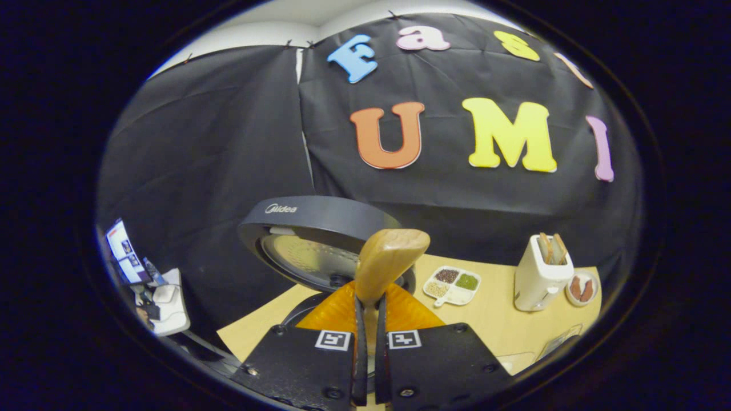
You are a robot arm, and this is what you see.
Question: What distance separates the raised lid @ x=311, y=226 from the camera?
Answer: 0.129m

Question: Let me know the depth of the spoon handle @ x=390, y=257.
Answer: 0.085m

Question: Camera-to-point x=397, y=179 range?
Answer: 0.733m

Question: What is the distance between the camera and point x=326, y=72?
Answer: 0.692m

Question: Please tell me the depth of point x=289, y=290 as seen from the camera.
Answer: 0.524m

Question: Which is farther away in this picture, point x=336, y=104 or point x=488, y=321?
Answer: Point x=336, y=104

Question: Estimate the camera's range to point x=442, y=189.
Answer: 0.657m

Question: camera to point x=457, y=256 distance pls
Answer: 0.691m

